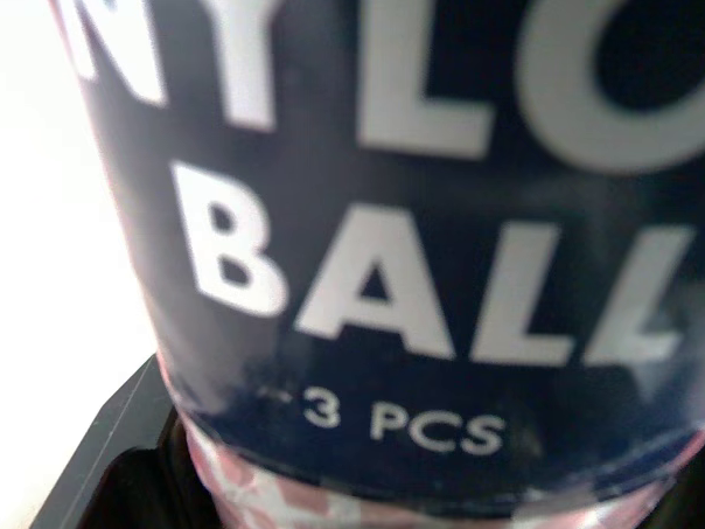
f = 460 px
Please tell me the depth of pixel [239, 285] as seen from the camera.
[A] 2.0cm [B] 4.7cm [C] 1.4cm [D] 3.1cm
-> [B]
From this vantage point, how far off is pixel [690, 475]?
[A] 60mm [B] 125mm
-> [A]
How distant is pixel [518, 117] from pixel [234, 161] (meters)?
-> 0.024m
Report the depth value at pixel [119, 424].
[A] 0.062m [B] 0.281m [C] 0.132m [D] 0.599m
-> [A]
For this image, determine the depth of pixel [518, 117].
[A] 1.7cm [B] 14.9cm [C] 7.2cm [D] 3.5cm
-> [D]
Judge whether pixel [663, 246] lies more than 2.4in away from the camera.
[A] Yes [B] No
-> [B]
